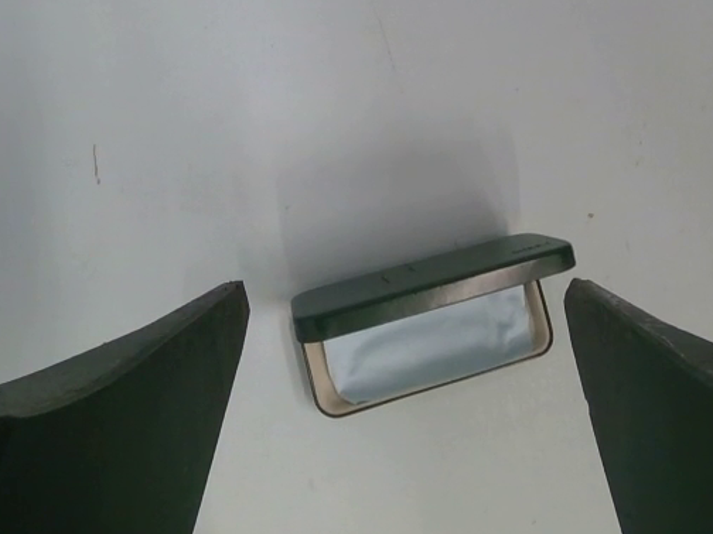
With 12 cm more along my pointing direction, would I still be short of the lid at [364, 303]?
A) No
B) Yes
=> A
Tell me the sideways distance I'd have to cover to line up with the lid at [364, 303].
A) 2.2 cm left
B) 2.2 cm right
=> A
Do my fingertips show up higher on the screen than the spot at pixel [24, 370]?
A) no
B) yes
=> B
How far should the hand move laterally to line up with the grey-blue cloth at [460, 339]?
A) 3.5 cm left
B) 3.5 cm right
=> B
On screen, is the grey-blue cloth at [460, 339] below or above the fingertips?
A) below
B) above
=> A
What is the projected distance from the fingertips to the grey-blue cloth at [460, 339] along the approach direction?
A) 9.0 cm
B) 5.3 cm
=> A
